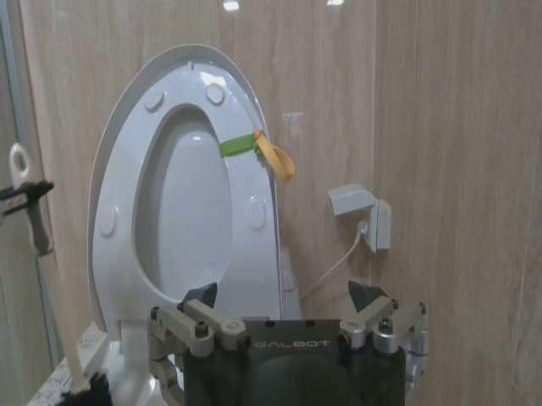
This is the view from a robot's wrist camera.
what is distance of point (362, 91) to the camera
Measure in inches. No need to be exact. Leave out the unit. -> 32
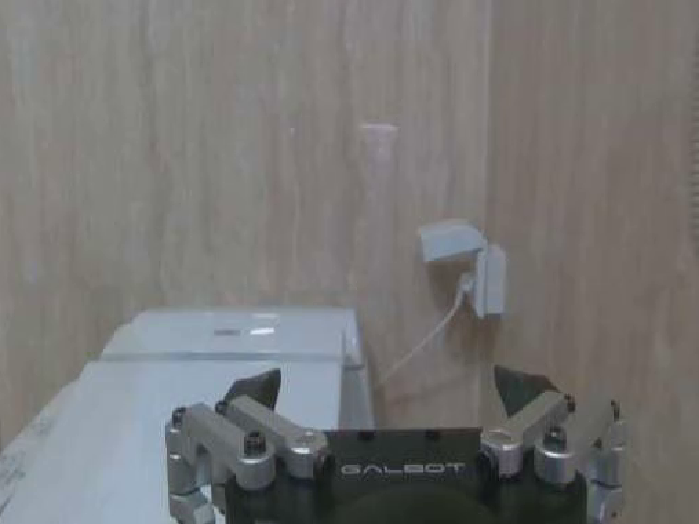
what is distance of point (651, 229) to the camera
Measure in inches. No need to be exact. Leave out the unit. -> 15
